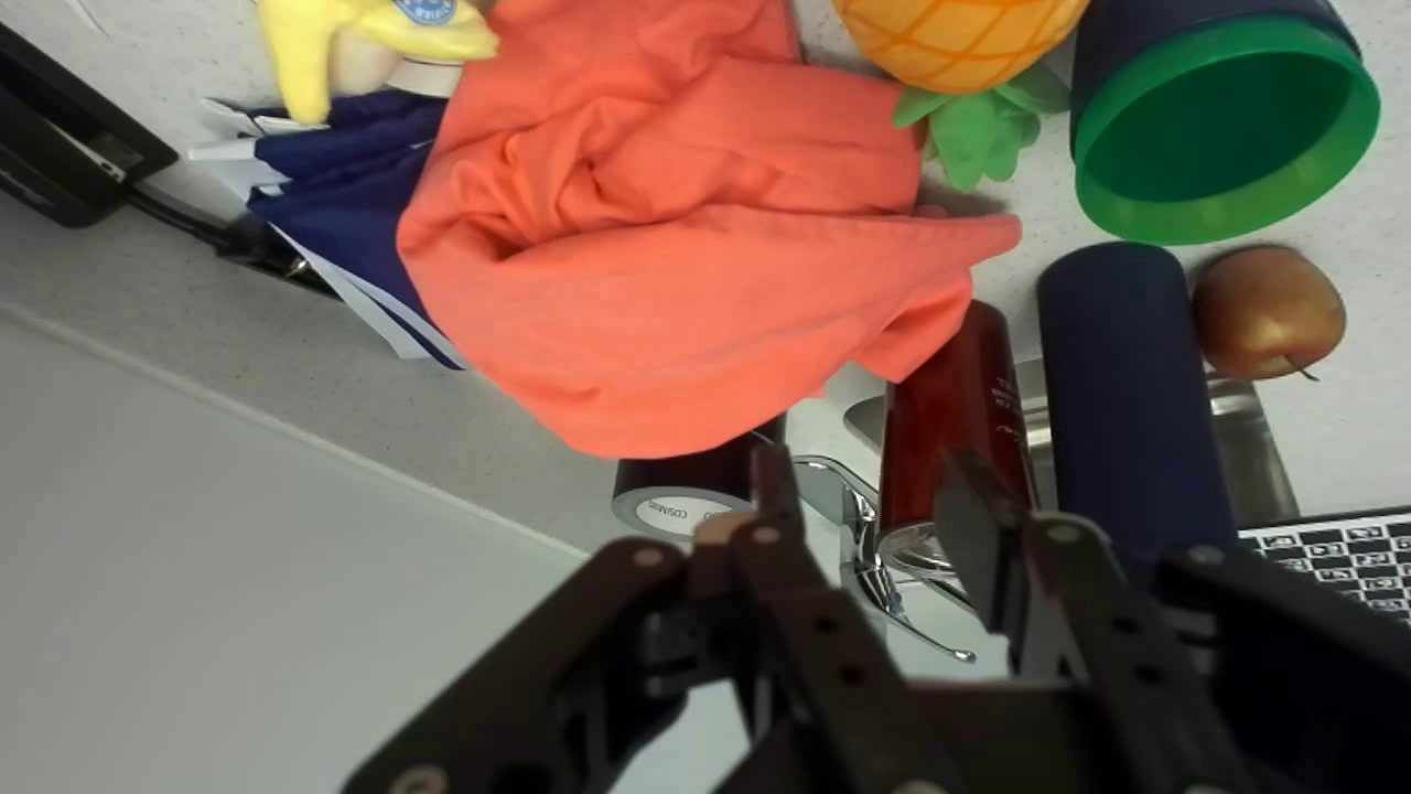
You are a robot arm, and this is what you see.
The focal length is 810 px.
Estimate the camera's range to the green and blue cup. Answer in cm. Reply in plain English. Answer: It's 28 cm away.
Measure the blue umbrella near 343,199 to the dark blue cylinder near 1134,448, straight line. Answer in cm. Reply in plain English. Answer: I get 40 cm.
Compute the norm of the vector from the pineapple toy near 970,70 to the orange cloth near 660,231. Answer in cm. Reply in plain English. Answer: Just about 13 cm.
